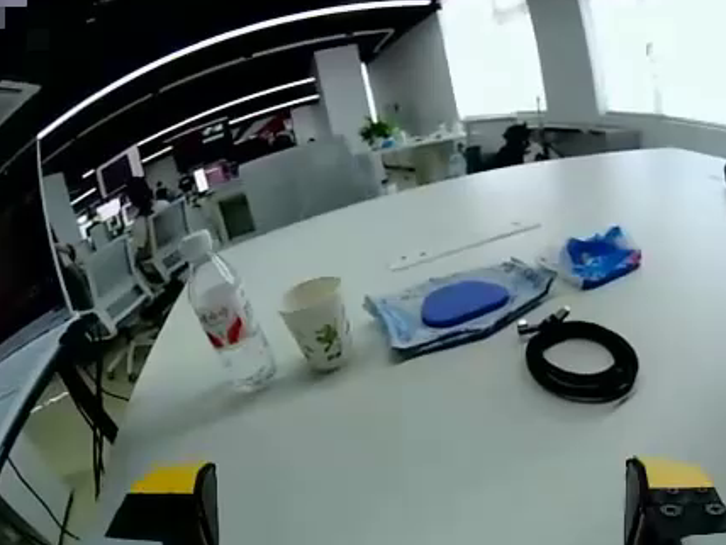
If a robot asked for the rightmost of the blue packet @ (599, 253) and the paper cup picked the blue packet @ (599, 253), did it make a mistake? no
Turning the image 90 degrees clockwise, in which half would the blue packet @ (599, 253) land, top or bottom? bottom
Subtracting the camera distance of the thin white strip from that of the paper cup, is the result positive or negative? negative
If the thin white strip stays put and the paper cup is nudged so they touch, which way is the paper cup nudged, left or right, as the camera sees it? right
